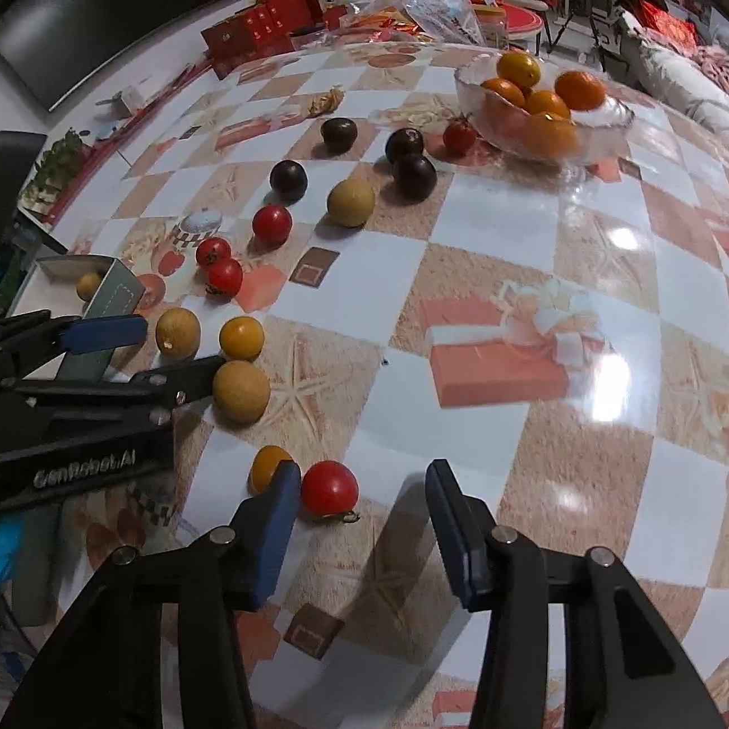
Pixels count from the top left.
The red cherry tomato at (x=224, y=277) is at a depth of 16.9 cm.
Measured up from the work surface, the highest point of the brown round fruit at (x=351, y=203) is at 2.3 cm.
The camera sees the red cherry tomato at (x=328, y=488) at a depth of 12.0 cm.
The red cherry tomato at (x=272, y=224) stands 1.9 cm high.
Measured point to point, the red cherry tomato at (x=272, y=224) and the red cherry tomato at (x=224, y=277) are 4.0 cm apart.
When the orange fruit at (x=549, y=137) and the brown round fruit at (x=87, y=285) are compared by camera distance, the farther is the brown round fruit.
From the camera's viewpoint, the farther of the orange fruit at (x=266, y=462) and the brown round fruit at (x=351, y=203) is the brown round fruit.
